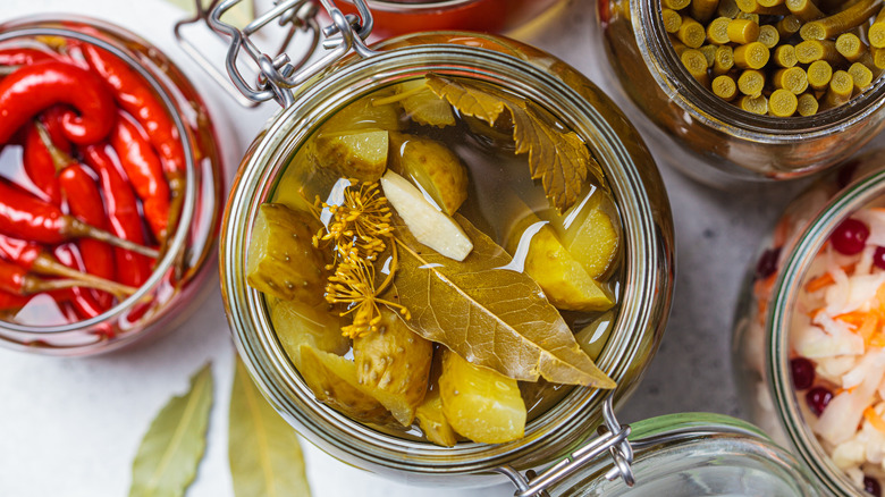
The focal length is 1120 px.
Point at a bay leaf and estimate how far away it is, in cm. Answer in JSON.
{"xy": [489, 312], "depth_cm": 24.3}
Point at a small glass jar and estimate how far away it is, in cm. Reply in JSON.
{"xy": [635, 257], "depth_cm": 25.8}
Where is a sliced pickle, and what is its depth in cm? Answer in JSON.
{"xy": [394, 365], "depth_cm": 24.1}
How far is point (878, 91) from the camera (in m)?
0.265
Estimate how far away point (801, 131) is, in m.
0.269
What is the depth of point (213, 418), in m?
0.346
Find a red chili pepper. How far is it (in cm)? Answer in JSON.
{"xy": [120, 216], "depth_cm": 32.7}
